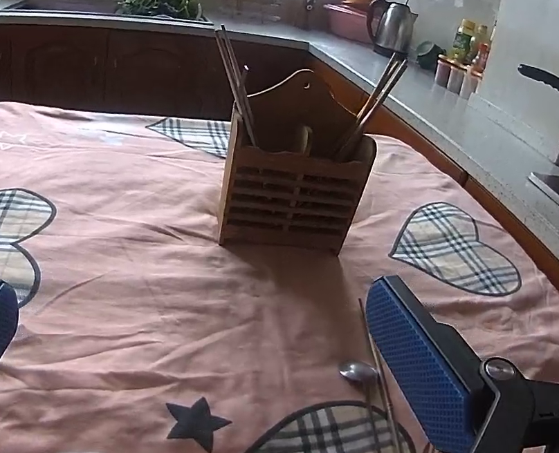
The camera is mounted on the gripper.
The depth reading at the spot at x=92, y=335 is 30.7 cm.
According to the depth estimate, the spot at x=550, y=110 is 85.2 cm from the camera.
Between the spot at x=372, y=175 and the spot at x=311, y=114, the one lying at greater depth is the spot at x=372, y=175.
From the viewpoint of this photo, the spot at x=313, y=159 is 41.6 cm away.
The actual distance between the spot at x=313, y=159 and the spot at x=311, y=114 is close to 6.6 cm.
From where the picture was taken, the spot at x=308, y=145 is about 40.7 cm away.
